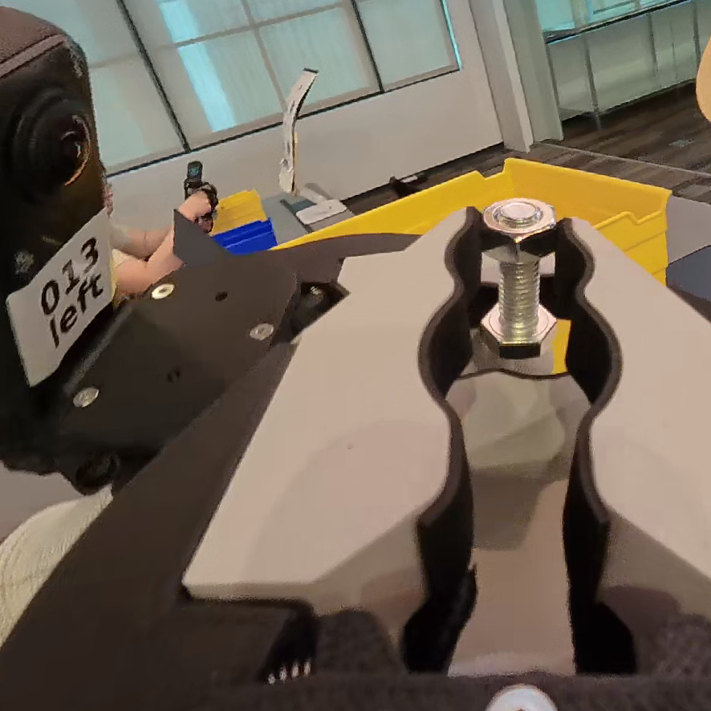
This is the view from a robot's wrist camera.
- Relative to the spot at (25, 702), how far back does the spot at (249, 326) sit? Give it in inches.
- 4.7 inches
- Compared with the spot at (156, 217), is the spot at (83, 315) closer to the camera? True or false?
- True
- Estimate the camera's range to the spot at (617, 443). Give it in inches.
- 3.0 inches
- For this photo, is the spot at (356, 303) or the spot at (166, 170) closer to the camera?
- The spot at (356, 303)
